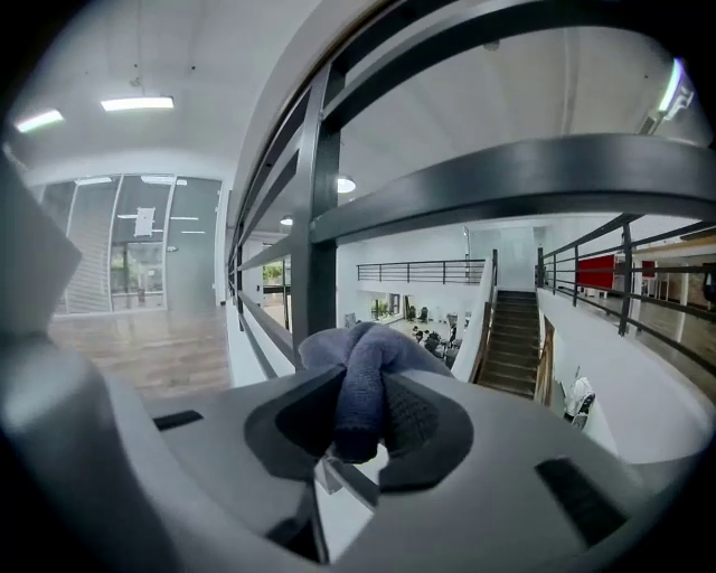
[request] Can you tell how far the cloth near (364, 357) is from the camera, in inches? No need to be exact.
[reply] 4
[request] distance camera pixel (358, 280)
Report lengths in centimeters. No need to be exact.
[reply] 960
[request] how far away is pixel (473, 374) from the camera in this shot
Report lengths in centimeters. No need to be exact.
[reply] 278
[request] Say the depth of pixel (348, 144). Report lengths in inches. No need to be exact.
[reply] 138
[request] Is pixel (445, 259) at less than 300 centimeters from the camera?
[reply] no
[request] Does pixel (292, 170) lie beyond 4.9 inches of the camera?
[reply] yes
